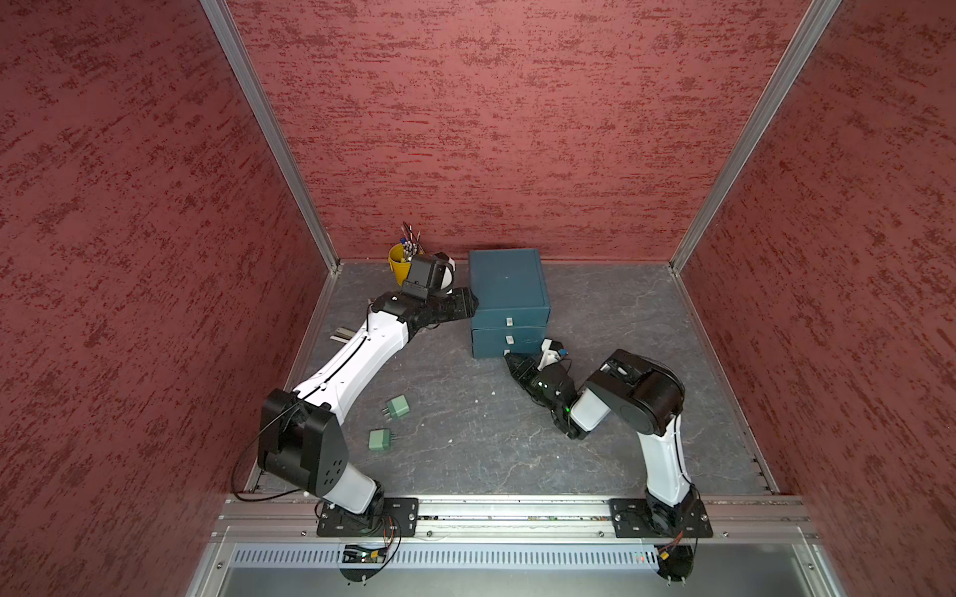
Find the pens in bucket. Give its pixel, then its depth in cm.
(412, 246), 103.0 cm
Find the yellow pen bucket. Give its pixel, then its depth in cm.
(395, 253), 113.0 cm
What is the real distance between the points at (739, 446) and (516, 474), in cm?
54.3
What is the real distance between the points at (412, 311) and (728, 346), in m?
0.921
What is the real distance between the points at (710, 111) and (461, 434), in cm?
99.4
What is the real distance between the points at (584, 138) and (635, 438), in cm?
76.0
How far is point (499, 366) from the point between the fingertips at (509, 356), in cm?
4.4
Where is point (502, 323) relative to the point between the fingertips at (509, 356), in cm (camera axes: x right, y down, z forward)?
-2.3, -9.8, -11.1
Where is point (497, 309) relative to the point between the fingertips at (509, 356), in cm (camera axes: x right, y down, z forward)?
-3.4, -13.2, -13.3
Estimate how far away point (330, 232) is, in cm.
118.1
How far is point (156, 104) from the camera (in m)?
0.605
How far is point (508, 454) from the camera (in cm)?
83.8
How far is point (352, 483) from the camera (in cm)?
58.1
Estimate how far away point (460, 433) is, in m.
0.869
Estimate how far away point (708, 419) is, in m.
0.903
